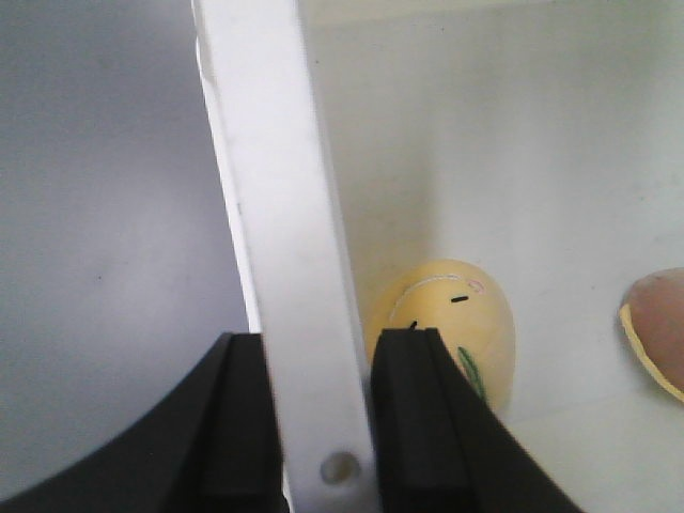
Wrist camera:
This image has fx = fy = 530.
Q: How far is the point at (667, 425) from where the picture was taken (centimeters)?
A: 29.9 centimeters
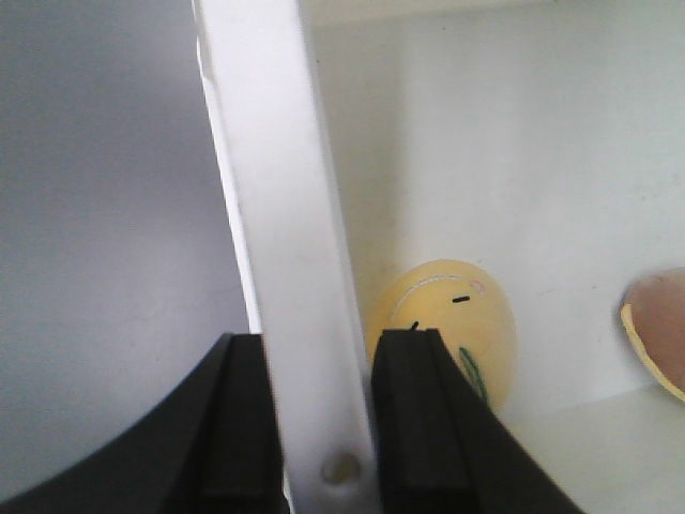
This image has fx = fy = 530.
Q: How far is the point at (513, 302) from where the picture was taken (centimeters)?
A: 31.4 centimeters
